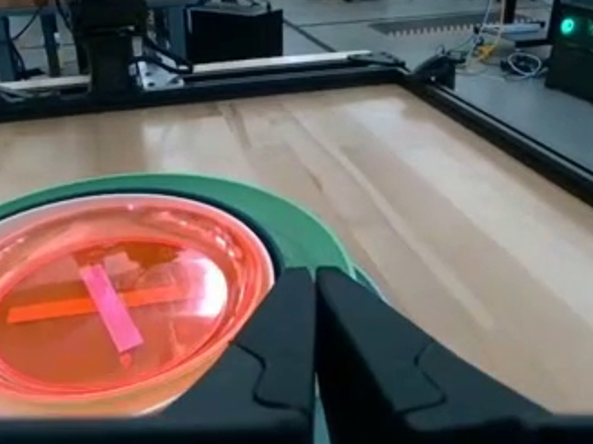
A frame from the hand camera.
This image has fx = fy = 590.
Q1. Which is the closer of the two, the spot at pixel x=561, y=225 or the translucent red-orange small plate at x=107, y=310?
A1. the translucent red-orange small plate at x=107, y=310

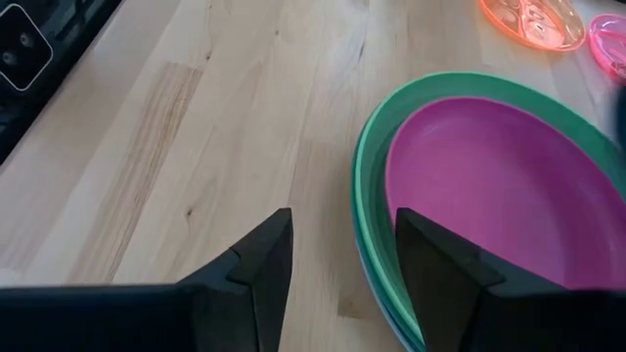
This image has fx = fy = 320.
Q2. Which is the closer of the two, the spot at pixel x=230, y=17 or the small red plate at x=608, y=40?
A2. the spot at pixel x=230, y=17

